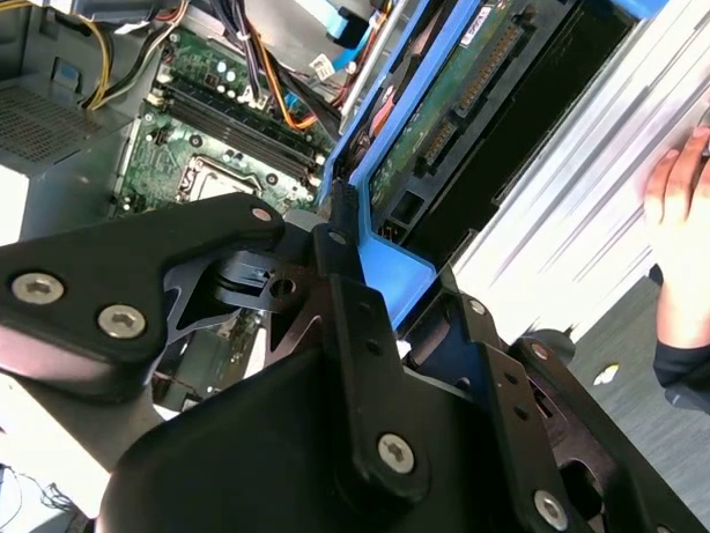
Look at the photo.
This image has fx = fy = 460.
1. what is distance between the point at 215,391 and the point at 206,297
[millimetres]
about 341 millimetres
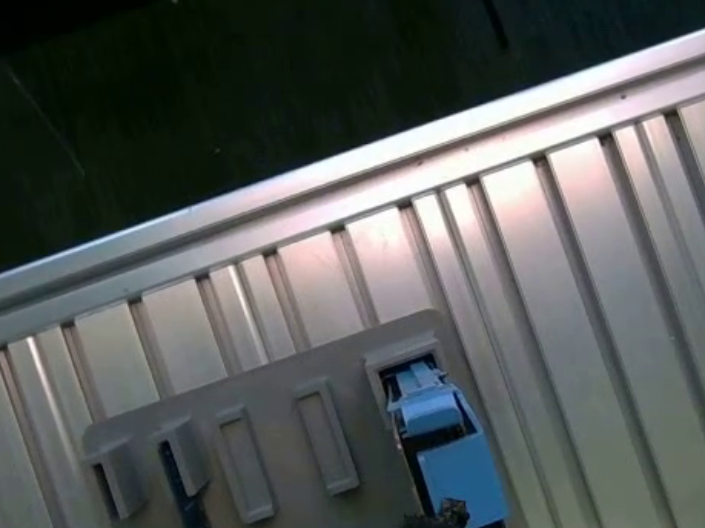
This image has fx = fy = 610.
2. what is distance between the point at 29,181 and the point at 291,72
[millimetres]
about 541 millimetres
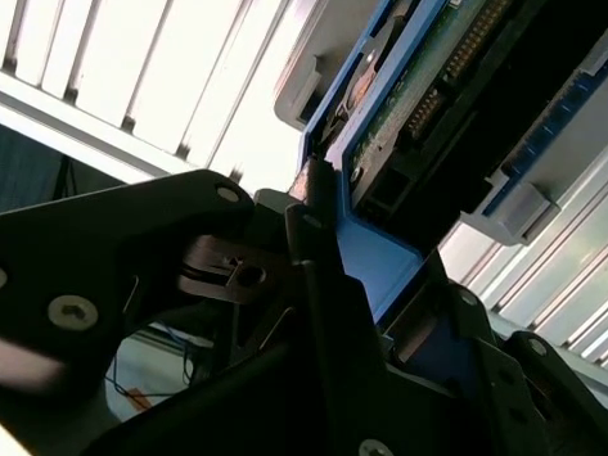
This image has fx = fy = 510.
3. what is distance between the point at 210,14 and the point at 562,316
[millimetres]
about 356 millimetres
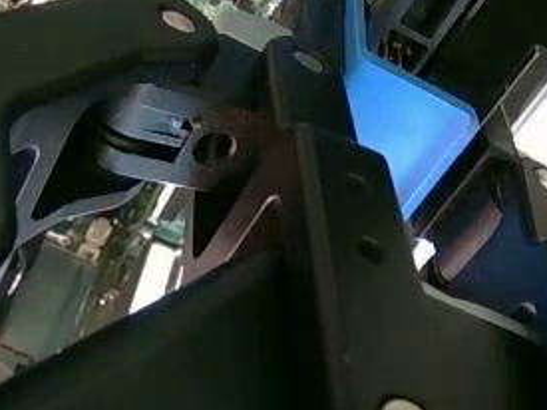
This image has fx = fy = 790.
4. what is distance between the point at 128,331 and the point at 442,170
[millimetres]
about 73 millimetres
